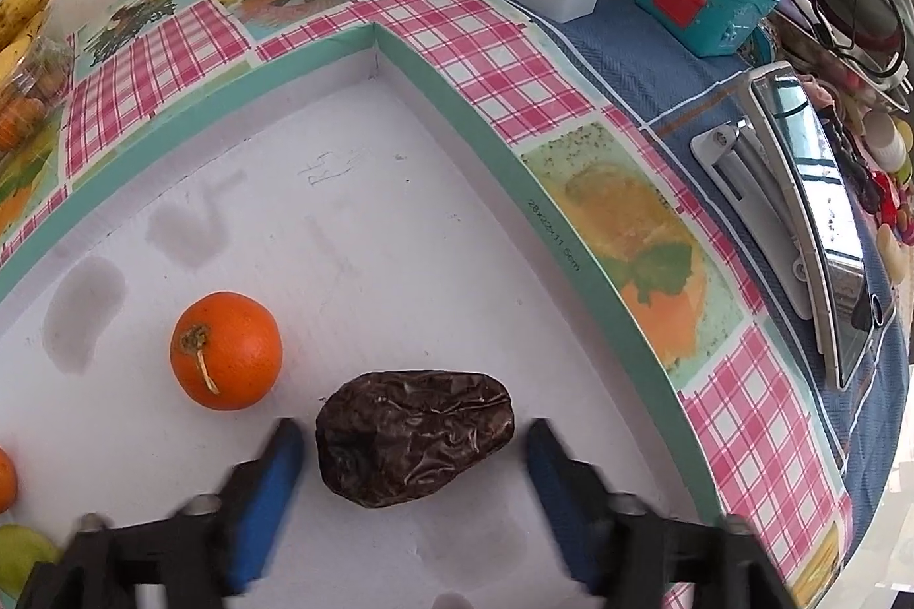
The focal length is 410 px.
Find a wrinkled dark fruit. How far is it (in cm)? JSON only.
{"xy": [396, 434], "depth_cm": 9.6}
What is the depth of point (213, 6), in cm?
18.7
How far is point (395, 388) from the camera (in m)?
0.10
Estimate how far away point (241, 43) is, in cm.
16.4
